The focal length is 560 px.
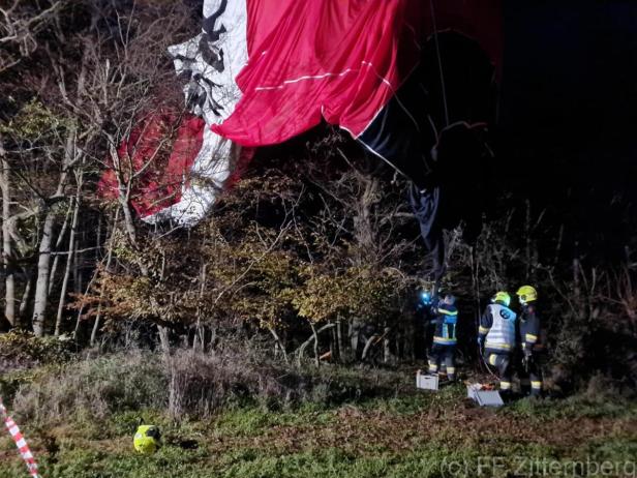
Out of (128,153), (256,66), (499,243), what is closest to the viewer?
(128,153)

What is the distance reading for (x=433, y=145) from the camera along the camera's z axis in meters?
9.07

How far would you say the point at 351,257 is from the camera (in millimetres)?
10570

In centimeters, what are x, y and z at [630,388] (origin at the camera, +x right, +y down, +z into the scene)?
(532, 255, 962)

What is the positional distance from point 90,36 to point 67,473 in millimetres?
8453

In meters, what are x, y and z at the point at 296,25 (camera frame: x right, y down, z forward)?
(-0.41, -3.94, 10.40)

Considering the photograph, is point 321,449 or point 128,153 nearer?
point 321,449

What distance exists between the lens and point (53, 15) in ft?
31.5

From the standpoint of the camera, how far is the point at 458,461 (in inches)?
219

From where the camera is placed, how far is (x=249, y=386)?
25.3 ft

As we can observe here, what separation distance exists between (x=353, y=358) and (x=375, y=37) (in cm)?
653

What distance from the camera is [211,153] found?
10938mm

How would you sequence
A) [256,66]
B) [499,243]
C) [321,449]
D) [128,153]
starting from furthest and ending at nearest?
[499,243], [256,66], [128,153], [321,449]

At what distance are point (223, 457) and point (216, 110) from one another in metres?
7.50

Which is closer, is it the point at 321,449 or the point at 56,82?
the point at 321,449

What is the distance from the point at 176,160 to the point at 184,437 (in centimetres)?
593

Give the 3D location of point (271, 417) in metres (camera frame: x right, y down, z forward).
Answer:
(-0.59, 2.23, 7.05)

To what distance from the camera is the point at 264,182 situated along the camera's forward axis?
34.9ft

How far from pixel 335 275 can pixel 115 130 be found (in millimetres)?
4607

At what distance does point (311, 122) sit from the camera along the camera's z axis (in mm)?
9586

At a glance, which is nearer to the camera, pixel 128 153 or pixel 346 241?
pixel 128 153

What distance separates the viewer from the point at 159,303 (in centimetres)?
863

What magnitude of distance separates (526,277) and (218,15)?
29.4 ft
